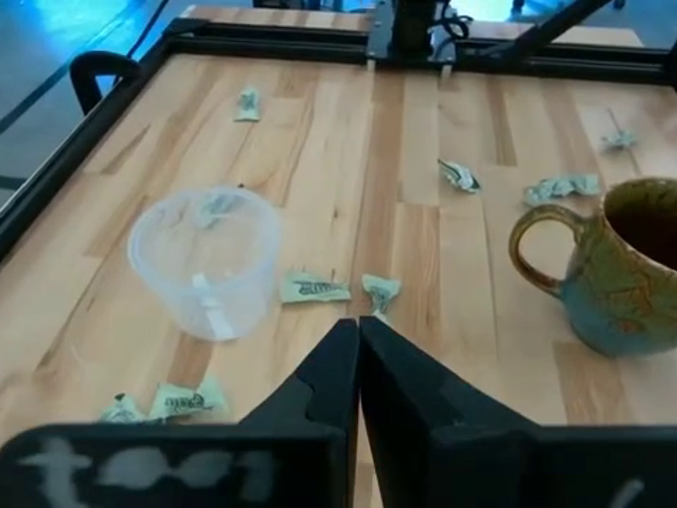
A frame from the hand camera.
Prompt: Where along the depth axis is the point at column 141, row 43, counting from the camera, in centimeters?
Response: ~67.7 centimeters

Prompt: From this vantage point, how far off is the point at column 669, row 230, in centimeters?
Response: ~34.0 centimeters

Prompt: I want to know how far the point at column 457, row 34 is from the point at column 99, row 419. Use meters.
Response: ~0.677 meters

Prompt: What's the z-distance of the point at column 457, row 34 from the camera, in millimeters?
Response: ~688 millimeters

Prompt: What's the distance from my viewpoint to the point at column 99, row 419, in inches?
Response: ~12.1 inches

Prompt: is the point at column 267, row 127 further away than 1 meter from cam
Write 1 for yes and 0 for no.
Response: 0

